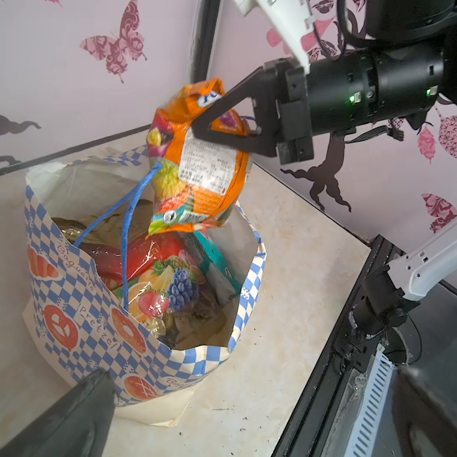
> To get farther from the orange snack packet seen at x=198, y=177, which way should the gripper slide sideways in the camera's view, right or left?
right
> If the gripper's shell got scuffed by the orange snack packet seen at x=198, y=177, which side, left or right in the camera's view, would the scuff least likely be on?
right
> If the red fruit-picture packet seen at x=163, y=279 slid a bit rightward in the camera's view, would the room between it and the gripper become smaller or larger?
smaller
